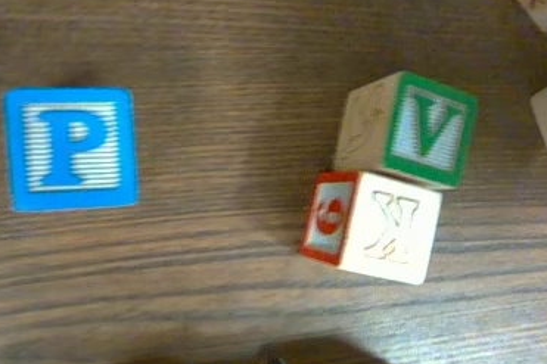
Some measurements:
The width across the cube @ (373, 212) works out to 4.0 centimeters.
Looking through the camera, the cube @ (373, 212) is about 14.5 centimeters away.
